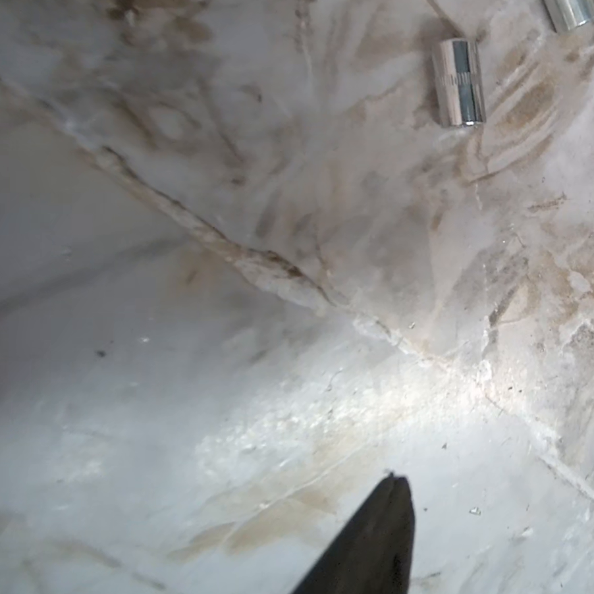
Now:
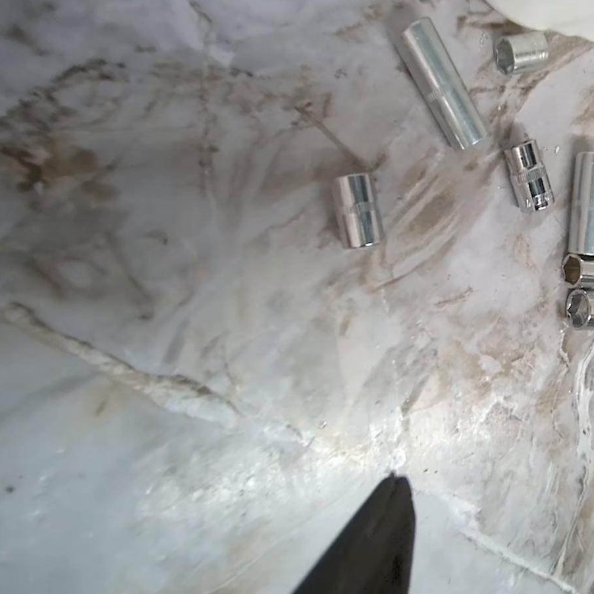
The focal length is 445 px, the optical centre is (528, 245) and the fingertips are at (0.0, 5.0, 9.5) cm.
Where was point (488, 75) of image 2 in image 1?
out of view
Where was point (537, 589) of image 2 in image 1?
out of view
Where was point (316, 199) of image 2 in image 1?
[413, 72]
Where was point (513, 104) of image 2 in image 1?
out of view
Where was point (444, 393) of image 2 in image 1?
[532, 307]
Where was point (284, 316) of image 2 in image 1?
[377, 200]
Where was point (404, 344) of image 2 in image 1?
[495, 248]
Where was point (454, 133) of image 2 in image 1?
[560, 9]
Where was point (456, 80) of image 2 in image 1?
out of view
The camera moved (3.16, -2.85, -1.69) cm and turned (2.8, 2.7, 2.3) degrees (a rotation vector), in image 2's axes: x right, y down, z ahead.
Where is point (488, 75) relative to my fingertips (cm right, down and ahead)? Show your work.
Match in image 1: out of view, so can't triangulate
Depth ≈ 19.8 cm
Right of the camera ≈ -1.8 cm
Down from the camera ≈ -7.1 cm
Offset = (right, down, depth) − fingertips = (-1.8, -7.1, 19.8) − (0.0, 5.0, 9.5) = (-1.8, -12.1, 10.3) cm
If I closed now, would that point be between the fingertips? no
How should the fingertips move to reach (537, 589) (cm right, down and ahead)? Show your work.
Match in image 1: out of view, so can't triangulate
Depth ≈ 23.4 cm
Right of the camera ≈ 0.5 cm
Down from the camera ≈ 16.9 cm
Offset = (right, down, depth) − fingertips = (0.5, 16.9, 23.4) − (0.0, 5.0, 9.5) = (0.5, 11.9, 13.9) cm
If I closed now, would that point be between the fingertips? no
